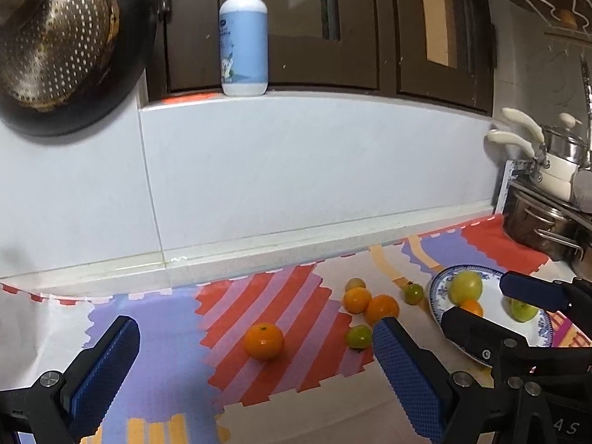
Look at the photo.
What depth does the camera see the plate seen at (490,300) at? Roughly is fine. Approximately 12 inches
